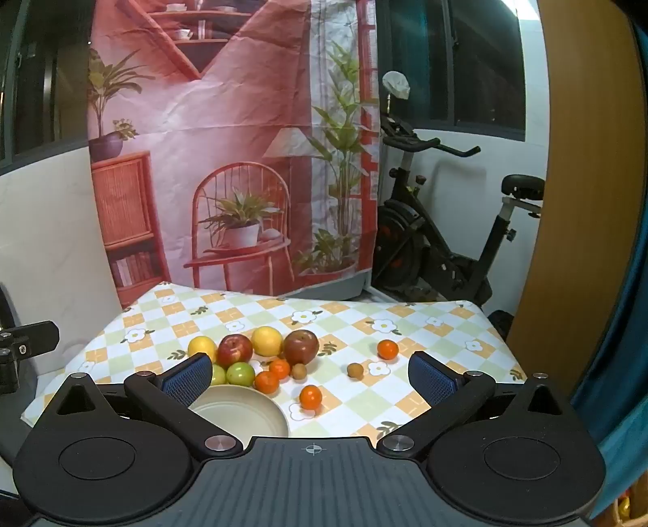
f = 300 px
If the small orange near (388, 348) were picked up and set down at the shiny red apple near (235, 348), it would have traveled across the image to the left.
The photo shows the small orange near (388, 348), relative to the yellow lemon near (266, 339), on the right.
